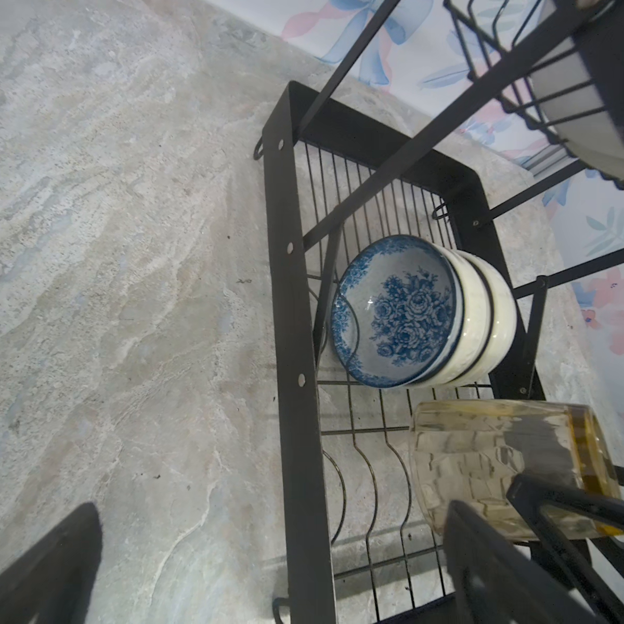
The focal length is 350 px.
Query: Is the separation between the dish rack seen at column 341, row 154 and the tool tip below 200 mm?
Options: No | Yes
Result: No
Query: how far to the blue-and-white patterned bowl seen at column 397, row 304 from the fingertips
Options: 107 mm | 168 mm | 68 mm | 263 mm
Result: 263 mm
